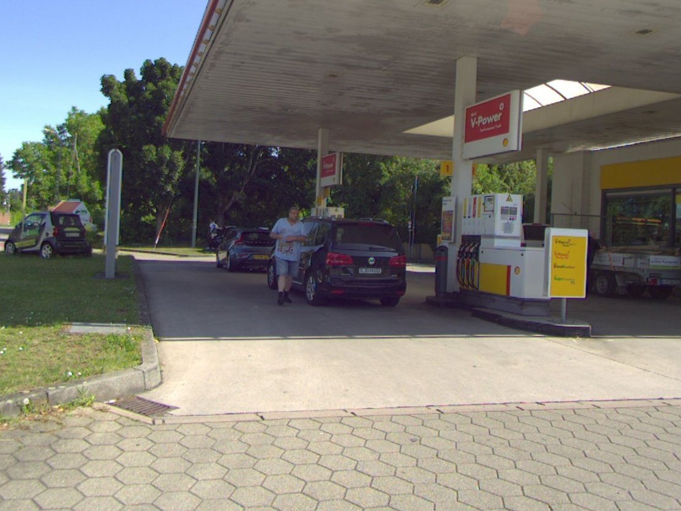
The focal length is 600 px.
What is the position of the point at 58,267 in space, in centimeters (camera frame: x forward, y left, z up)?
(1331, 655, -29)

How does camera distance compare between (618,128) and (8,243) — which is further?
(618,128)

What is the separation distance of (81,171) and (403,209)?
30.5 metres

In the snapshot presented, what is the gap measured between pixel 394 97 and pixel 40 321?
1181cm

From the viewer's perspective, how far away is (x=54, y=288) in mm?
9828

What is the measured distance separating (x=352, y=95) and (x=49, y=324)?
11.5m

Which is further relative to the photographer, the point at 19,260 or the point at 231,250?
the point at 231,250

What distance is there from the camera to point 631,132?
2093 cm

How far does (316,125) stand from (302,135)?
2564mm

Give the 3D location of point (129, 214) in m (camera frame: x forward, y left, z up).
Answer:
(37.52, 13.70, 2.53)

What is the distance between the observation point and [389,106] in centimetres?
1751

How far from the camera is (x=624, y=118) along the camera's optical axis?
18.6 metres

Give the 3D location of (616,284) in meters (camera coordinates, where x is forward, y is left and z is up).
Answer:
(15.72, -6.62, -0.65)

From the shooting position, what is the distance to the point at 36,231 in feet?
58.2

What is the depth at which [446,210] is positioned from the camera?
12298 millimetres

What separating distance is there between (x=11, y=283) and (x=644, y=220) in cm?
2136

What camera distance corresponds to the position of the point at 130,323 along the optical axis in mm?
7074

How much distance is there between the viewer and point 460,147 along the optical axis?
12156 mm

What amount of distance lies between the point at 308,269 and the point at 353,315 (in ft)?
4.64

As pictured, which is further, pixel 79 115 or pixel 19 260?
pixel 79 115

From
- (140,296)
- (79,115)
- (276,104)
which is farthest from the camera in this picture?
(79,115)

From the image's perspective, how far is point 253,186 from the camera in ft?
130

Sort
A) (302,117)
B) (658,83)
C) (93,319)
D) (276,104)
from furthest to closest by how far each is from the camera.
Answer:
(302,117) → (276,104) → (658,83) → (93,319)
